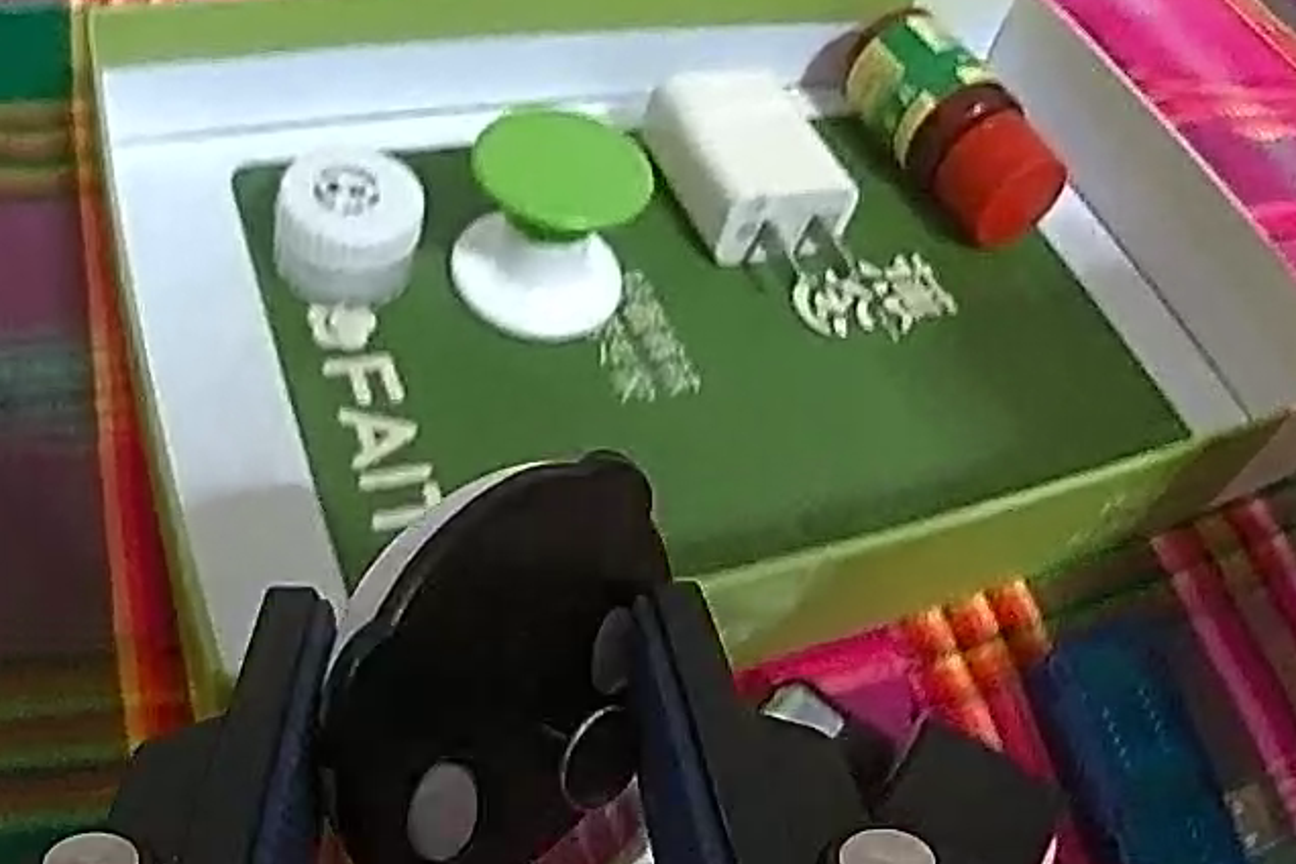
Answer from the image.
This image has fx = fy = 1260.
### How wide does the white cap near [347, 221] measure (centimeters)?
2.7 centimeters

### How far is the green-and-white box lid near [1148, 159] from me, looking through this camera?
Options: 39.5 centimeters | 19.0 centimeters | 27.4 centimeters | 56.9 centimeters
27.4 centimeters

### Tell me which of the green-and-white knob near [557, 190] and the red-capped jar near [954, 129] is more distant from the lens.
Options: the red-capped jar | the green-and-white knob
the red-capped jar

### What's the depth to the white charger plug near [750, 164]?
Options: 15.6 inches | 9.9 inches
9.9 inches

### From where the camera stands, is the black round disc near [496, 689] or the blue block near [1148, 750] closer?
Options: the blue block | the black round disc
the black round disc

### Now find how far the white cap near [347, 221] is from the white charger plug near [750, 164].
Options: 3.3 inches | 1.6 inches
3.3 inches

